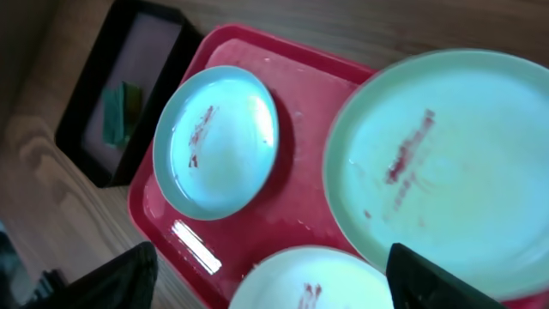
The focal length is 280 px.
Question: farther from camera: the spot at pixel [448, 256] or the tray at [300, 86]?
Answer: The tray at [300, 86].

